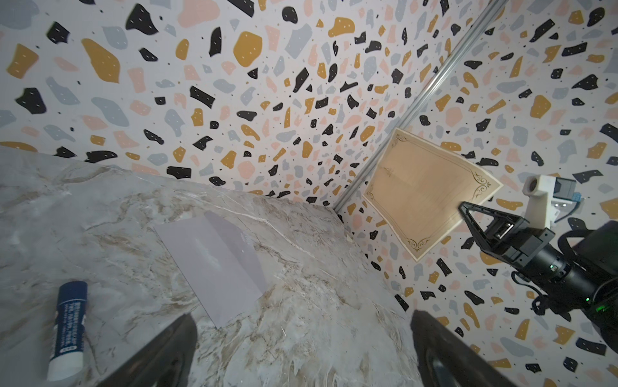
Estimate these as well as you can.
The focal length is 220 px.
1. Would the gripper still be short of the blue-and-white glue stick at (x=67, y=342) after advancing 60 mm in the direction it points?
yes
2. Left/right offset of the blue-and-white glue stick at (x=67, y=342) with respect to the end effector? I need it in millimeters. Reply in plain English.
255 mm to the left, approximately.
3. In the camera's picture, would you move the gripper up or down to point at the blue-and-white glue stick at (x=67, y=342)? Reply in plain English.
Down, toward the blue-and-white glue stick at (x=67, y=342).
